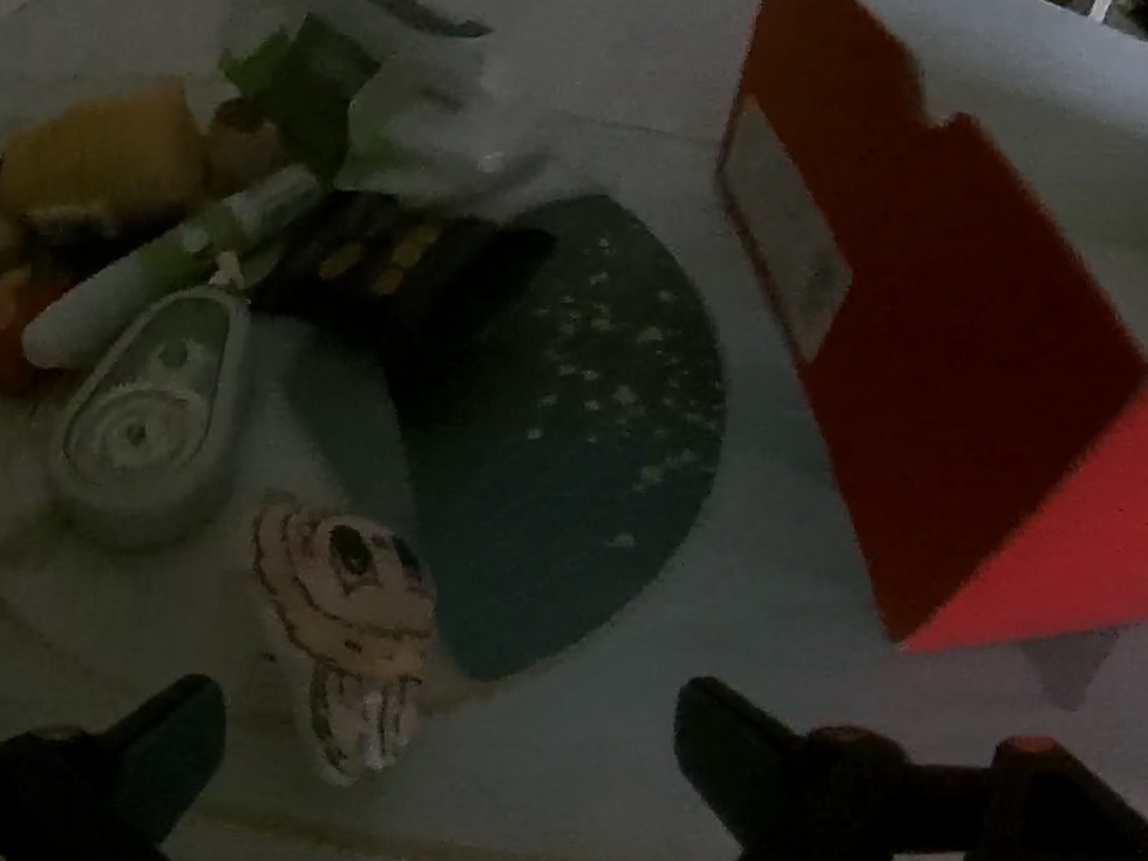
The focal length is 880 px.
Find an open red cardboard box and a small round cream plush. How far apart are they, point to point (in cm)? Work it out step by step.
Open red cardboard box: at (1017, 343), depth: about 15.6 cm
Small round cream plush: at (348, 612), depth: about 16.8 cm
Difference across the image: about 14.9 cm
Depth difference = 16.8 - 15.6 = 1.2 cm
Distance = sqrt(difference across the image^2 + depth difference^2) = sqrt(14.9^2 + 1.2^2) = 14.9 cm
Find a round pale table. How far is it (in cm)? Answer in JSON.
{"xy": [595, 812], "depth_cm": 18.2}
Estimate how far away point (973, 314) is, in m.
0.17
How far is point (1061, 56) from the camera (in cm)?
26.2
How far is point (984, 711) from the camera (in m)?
0.20
